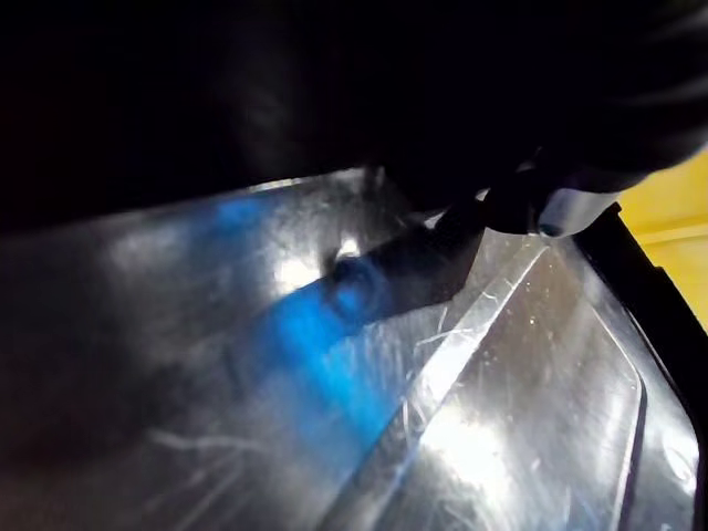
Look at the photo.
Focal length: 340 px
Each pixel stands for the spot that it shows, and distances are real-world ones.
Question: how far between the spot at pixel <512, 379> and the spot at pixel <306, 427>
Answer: Roughly 7.5 cm

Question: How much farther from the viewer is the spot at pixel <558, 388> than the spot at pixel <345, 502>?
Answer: Roughly 4.1 cm

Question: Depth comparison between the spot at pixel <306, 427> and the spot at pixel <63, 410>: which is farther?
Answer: The spot at pixel <306, 427>

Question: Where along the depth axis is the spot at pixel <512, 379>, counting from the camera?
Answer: Roughly 12.5 cm

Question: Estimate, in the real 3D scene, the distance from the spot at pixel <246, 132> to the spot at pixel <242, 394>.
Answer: Roughly 5.7 cm

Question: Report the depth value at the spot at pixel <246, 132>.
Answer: Roughly 7.7 cm

